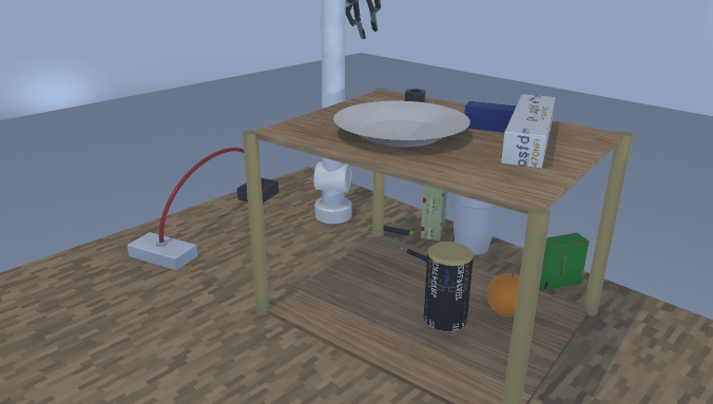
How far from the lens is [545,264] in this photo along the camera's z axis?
978 mm

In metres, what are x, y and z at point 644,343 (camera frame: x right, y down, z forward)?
(0.424, 0.208, 0.870)

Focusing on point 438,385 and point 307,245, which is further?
point 307,245

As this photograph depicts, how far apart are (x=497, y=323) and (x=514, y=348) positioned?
0.833ft

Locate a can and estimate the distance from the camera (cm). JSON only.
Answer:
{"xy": [447, 286], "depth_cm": 84.1}

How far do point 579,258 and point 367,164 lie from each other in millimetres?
482

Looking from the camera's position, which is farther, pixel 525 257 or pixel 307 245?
pixel 307 245

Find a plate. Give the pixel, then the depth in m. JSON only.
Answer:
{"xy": [401, 122], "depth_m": 0.845}

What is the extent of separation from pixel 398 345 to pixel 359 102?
387mm

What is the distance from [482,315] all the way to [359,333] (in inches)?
7.76

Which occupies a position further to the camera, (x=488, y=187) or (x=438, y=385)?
(x=438, y=385)

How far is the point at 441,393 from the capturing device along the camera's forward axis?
0.763 m

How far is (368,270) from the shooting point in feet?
3.407

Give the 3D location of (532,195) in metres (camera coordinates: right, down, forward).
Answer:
(0.185, -0.007, 0.622)

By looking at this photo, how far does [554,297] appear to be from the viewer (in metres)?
0.964

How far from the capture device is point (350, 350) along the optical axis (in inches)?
33.08

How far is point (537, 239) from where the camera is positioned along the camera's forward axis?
590 millimetres

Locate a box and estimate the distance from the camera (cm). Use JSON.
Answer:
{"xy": [528, 131], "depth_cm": 69.3}

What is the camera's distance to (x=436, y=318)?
0.870 metres

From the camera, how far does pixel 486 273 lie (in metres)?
1.031
